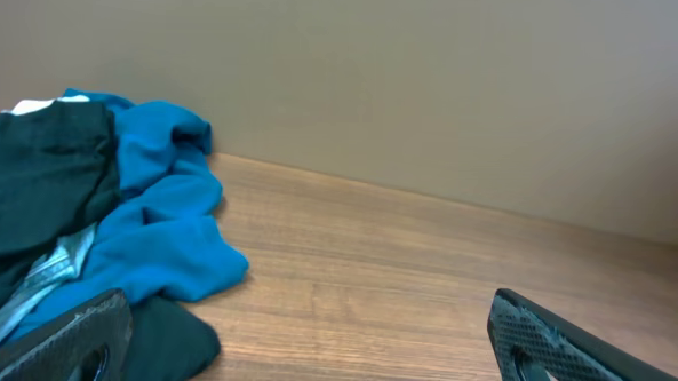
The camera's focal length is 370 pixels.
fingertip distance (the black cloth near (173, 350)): 21.8 cm
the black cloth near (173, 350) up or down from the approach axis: down
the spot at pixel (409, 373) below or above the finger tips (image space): below
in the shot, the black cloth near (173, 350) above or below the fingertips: below
